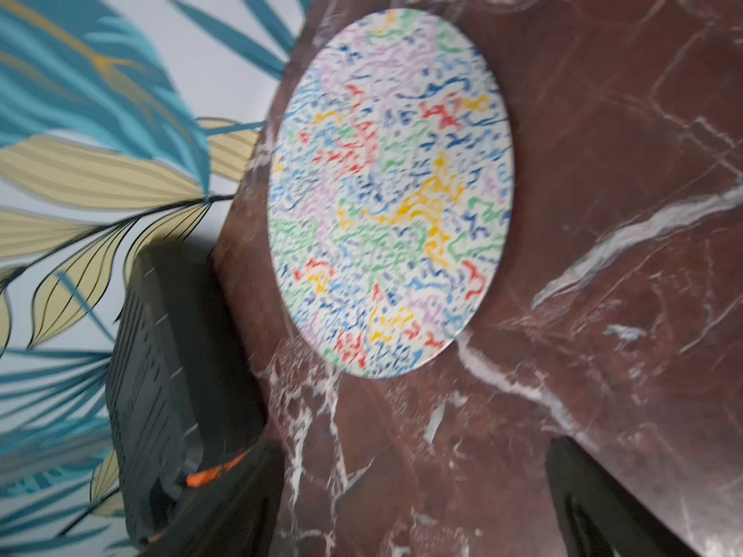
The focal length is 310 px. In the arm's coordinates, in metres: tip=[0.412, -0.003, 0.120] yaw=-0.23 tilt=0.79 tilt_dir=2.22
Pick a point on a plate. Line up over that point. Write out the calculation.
Plate: at (392, 175)
Spot straight below the gripper: (532, 370)
Offset right in the picture ~ -0.099 m
Offset up in the picture ~ 0.120 m
Picture right, in the arm's axes = (cos(yaw), sin(yaw)) = (cos(-0.23), sin(-0.23)) = (0.974, -0.228)
Picture up, in the arm's axes = (-sin(yaw), cos(yaw)) = (0.228, 0.974)
Move = offset right * picture right + offset up * picture up = -0.099 * (0.974, -0.228) + 0.120 * (0.228, 0.974) = (-0.069, 0.139) m
New position = tip + move = (0.412, -0.003) + (-0.069, 0.139) = (0.343, 0.136) m
Length of the move = sqrt((-0.069)**2 + 0.139**2) = 0.155 m
Already lined up (within 0.02 m)? 0.155 >= 0.02, so no
